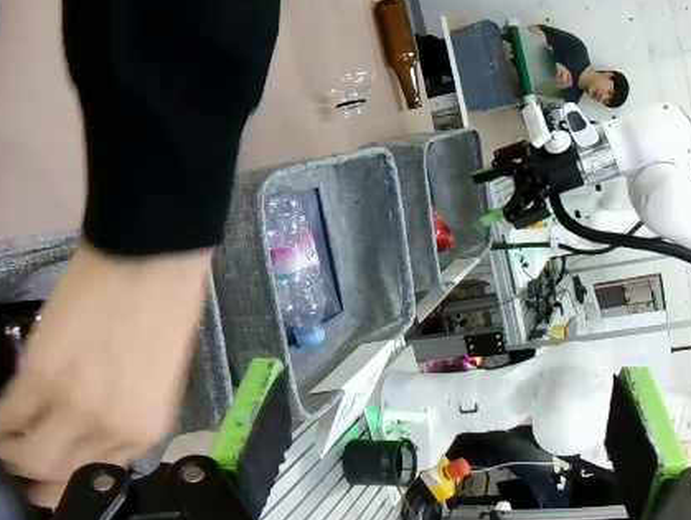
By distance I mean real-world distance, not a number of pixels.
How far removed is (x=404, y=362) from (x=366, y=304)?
16.66 inches

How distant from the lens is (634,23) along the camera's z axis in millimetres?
2574

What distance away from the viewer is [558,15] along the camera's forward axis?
274.3cm

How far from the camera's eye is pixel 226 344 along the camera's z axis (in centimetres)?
49.8

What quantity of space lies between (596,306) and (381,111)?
2.342 metres

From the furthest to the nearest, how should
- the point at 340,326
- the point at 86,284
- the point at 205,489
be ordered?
the point at 340,326 > the point at 86,284 > the point at 205,489

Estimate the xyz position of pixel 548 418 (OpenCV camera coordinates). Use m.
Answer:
(0.320, 0.256, 0.890)

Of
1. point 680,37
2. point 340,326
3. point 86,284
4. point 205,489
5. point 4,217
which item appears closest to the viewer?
point 205,489

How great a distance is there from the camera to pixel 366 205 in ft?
2.390

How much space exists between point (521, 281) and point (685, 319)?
53.00 inches

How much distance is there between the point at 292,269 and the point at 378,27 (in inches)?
21.64

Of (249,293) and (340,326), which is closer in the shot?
(249,293)

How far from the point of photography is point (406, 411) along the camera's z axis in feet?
3.361

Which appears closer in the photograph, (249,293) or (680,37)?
(249,293)

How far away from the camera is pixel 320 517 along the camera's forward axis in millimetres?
857

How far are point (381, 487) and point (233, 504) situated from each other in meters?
1.012

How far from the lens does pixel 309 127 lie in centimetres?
75.8

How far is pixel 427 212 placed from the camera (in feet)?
2.643

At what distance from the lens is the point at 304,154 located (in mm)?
748

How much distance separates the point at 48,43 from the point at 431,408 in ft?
2.729

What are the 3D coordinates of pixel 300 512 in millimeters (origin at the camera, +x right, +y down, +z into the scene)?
(-72, 366, 815)

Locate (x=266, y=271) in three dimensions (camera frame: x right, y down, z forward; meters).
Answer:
(-0.063, 0.009, 0.468)

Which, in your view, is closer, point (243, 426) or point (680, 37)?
point (243, 426)
